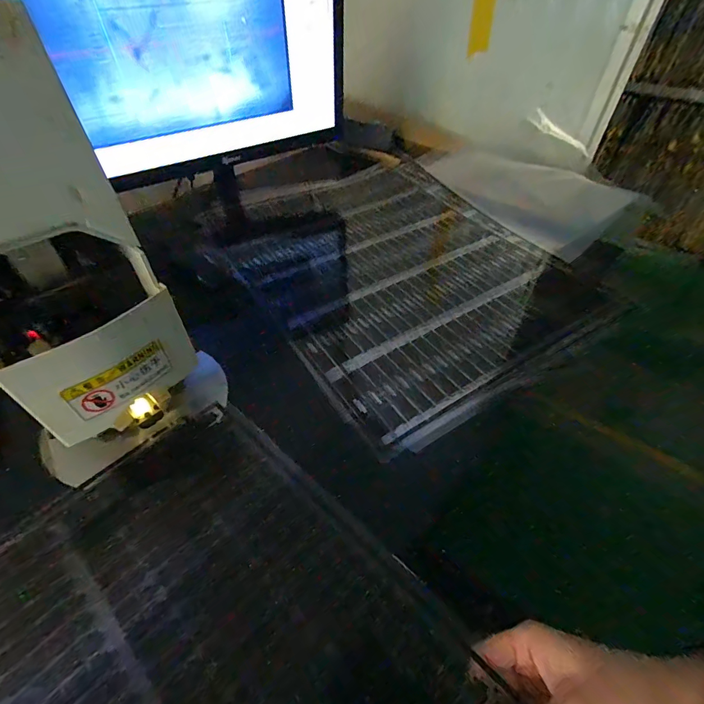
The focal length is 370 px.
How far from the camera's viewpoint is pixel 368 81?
1.087 metres

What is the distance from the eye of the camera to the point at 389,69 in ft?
3.353

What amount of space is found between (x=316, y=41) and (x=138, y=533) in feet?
2.362

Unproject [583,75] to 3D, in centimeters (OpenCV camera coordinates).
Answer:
(47.5, -56.9, 77.1)

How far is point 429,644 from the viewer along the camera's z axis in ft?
0.864

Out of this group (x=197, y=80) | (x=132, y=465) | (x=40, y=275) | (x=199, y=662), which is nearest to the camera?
(x=199, y=662)

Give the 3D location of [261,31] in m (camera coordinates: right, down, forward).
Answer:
(-0.133, -0.472, 0.552)

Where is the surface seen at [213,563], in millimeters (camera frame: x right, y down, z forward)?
(-107, 164, 291)

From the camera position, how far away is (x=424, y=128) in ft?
3.456

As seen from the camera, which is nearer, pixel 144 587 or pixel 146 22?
pixel 144 587

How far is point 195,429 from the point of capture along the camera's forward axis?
37.1 cm

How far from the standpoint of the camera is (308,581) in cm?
28.6

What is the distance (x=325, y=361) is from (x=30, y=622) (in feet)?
1.038

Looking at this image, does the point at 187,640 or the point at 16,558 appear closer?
the point at 187,640

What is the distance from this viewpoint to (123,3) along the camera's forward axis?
0.452 m

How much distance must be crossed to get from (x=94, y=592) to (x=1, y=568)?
0.259 ft

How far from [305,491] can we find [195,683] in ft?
0.457

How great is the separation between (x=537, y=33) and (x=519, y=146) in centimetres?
23.6

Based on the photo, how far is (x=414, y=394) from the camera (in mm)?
401

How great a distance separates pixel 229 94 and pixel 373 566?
0.669m

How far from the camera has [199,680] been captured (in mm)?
242

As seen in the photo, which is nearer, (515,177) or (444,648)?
(444,648)

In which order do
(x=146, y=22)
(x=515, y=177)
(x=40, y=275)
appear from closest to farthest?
(x=40, y=275) < (x=146, y=22) < (x=515, y=177)
